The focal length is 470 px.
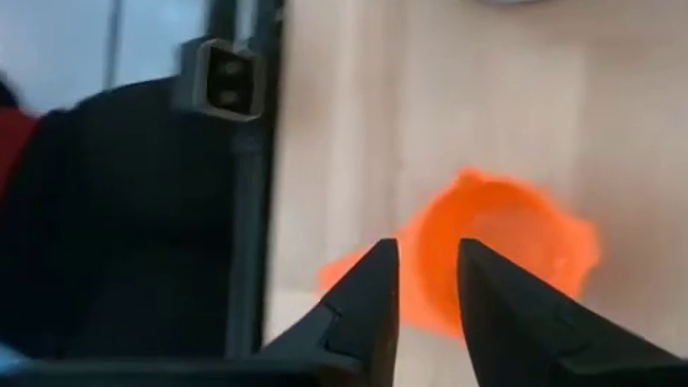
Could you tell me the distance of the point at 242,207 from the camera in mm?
329

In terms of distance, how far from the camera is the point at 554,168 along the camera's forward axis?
0.686 ft

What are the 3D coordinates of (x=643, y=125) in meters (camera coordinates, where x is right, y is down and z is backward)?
(0.127, -0.029, -0.187)

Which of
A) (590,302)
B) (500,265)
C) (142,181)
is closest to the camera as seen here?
(500,265)

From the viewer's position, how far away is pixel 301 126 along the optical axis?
0.305 m

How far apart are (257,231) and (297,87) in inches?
3.85

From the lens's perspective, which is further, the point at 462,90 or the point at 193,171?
the point at 193,171

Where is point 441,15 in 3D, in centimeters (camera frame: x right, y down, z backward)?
(5.3, -9.7, -24.9)

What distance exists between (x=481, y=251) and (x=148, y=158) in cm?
34.6

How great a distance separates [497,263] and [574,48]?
16.3 centimetres

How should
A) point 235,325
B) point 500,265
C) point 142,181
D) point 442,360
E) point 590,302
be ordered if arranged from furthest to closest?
point 142,181 > point 235,325 > point 442,360 > point 590,302 > point 500,265

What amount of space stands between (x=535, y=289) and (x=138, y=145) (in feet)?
1.239

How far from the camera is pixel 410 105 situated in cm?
25.8

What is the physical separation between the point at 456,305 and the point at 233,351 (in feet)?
0.571

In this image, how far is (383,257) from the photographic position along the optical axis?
0.307 feet

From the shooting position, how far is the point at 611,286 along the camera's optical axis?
19.2 centimetres

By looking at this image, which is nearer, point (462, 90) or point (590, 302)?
point (590, 302)

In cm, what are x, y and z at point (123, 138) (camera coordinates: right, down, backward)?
(-17.9, -4.6, -40.4)

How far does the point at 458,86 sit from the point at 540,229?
0.279 ft

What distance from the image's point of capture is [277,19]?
1.043 feet

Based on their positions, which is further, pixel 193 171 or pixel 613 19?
pixel 193 171

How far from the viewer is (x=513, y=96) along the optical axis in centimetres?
22.4

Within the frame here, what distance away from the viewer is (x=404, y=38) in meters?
0.262
